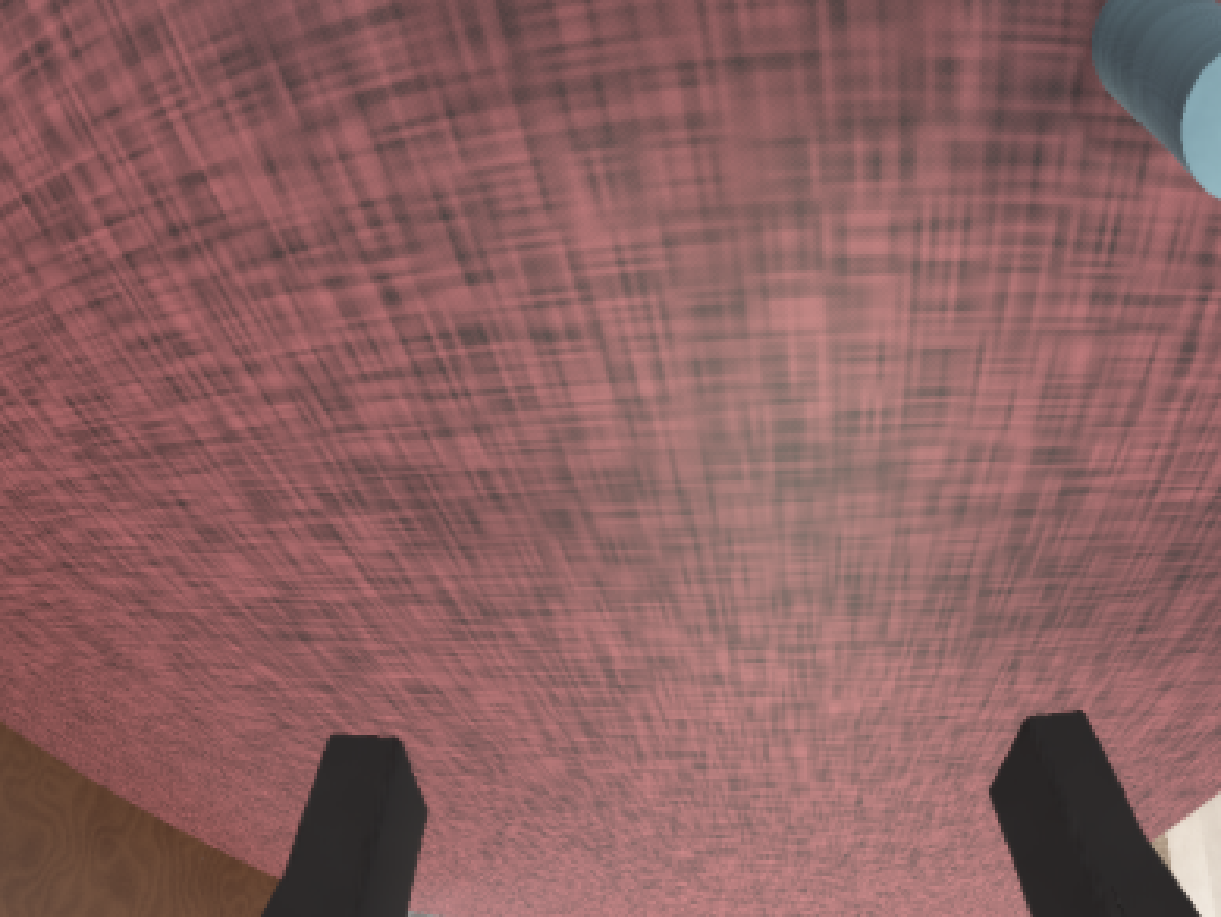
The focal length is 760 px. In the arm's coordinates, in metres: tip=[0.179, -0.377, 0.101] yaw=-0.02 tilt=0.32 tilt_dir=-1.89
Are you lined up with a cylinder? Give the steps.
Cylinder: at (1210, 89)
Spot straight below the gripper: (730, 432)
Error right in the image ≈ 0.045 m
Error up in the image ≈ 0.083 m
Image right, in the arm's axes = (cos(yaw), sin(yaw)) = (cos(-0.02), sin(-0.02)) = (1.000, -0.020)
Image up, in the arm's axes = (-sin(yaw), cos(yaw)) = (0.020, 1.000)
Move = error right × image right + error up × image up = 0.045 × (1.000, -0.020) + 0.083 × (0.020, 1.000) = (0.047, 0.082) m
Goal = tip + move = (0.179, -0.377) + (0.047, 0.082) = (0.226, -0.295) m
Distance to move = √(0.047² + 0.082²) = 0.095 m
Lined up (within 0.02 m)? 0.095 ≥ 0.02, so no
